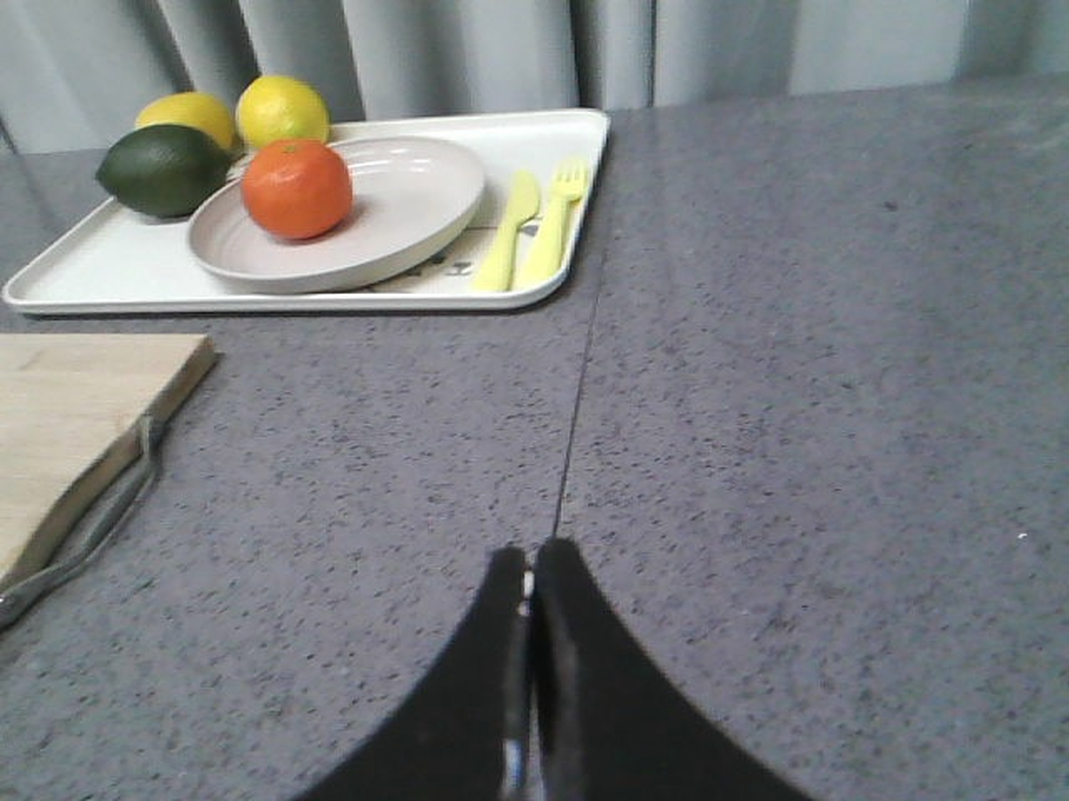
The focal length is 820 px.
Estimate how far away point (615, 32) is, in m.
0.660
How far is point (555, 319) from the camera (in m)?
0.456
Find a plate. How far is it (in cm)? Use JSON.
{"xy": [418, 187], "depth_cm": 60.0}
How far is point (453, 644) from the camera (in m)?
0.086
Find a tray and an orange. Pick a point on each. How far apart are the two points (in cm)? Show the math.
Tray: at (124, 262), depth ≈ 57.3 cm
Orange: at (294, 182), depth ≈ 52.4 cm
Gap across the image ≈ 13.8 cm
Depth gap = 57.3 − 52.4 = 4.9 cm
Total distance = √(gap across the image² + depth gap²) = √(13.8² + 4.9²) = 14.6 cm
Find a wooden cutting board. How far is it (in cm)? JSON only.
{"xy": [75, 391], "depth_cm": 43.1}
